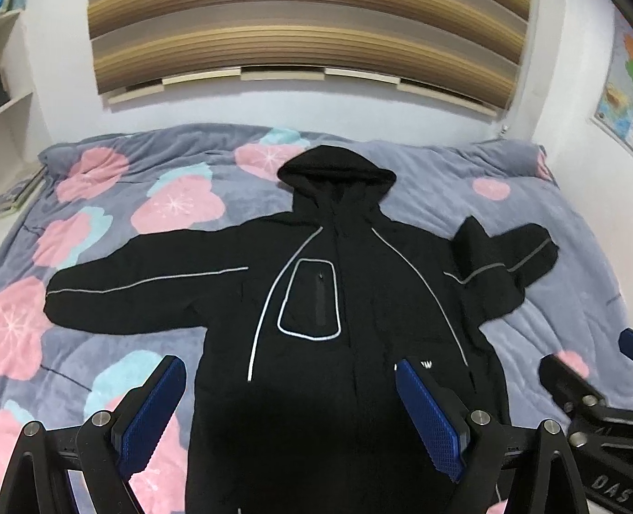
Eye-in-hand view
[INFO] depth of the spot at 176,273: 49.2 cm
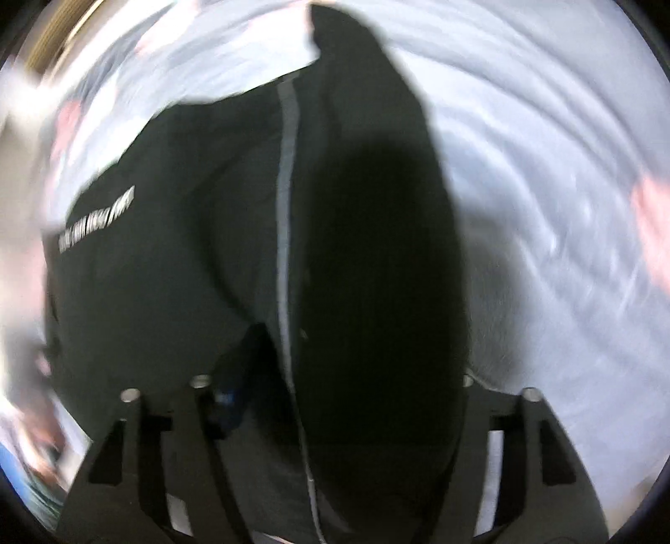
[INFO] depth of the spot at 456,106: 17.1 cm
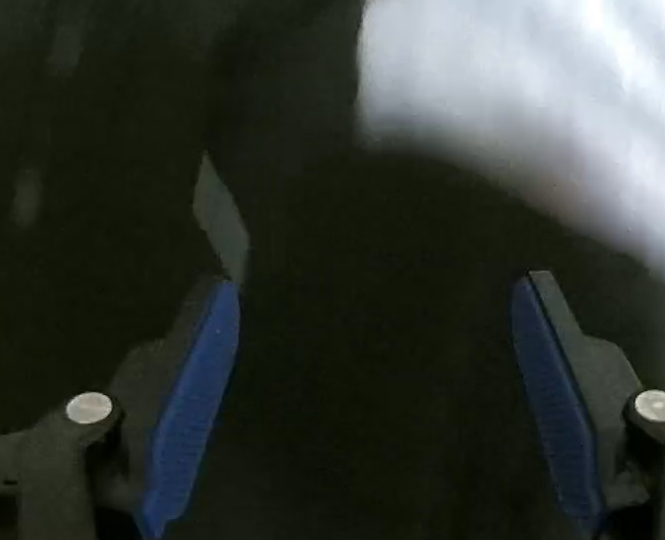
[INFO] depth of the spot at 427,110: 24.7 cm
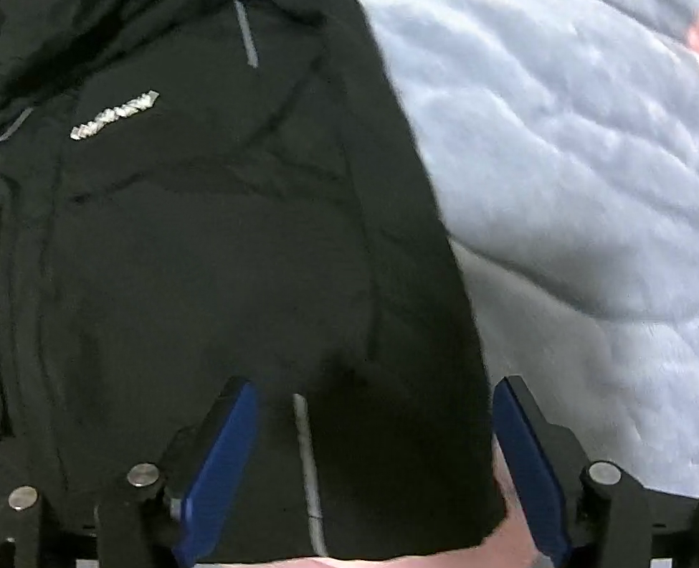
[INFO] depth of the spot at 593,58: 23.2 cm
